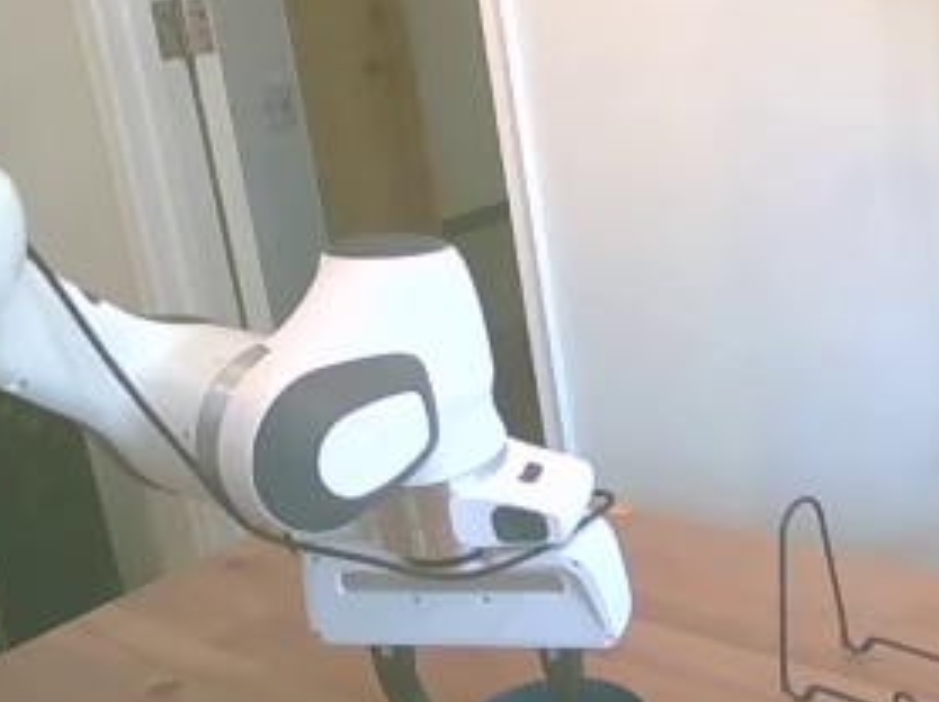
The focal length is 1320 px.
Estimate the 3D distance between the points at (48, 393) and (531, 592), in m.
0.285
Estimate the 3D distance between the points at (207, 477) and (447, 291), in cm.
15.5
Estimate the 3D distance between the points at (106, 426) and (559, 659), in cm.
29.2
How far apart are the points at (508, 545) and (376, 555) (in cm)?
9.2
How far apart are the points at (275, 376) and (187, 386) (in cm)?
6.0
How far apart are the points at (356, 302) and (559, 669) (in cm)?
26.6
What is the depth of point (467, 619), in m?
0.784
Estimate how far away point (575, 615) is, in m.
0.765
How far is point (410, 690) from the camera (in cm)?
82.4
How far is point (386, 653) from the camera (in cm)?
81.8
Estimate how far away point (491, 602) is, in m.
0.776
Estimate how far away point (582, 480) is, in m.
0.761
